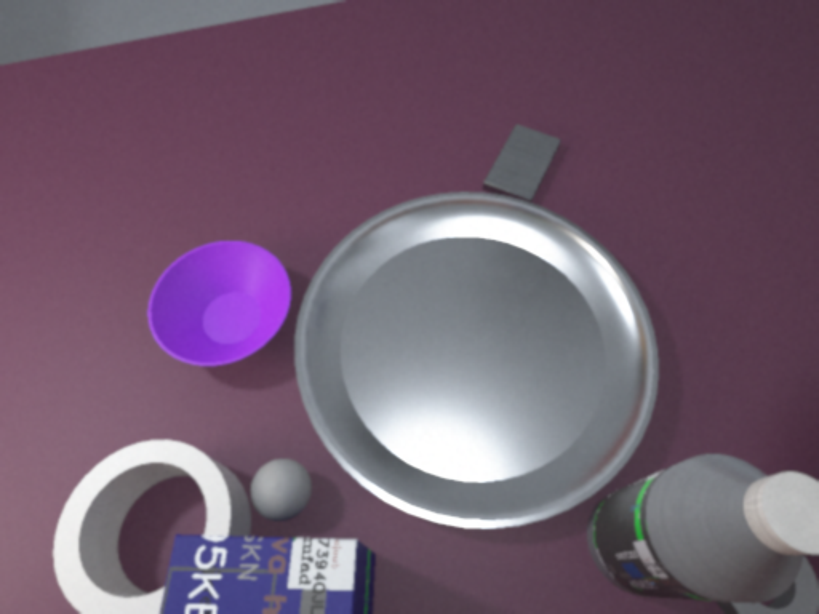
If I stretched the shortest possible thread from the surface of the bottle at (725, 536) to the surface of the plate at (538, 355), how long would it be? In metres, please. 0.007
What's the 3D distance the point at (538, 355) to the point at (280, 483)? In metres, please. 0.211
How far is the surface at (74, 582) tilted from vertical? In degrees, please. 90
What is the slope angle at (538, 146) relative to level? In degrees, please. 0
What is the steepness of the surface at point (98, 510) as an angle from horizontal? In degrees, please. 90
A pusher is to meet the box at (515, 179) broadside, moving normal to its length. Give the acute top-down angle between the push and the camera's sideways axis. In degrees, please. 27
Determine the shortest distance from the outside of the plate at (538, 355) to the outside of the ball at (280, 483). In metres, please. 0.020
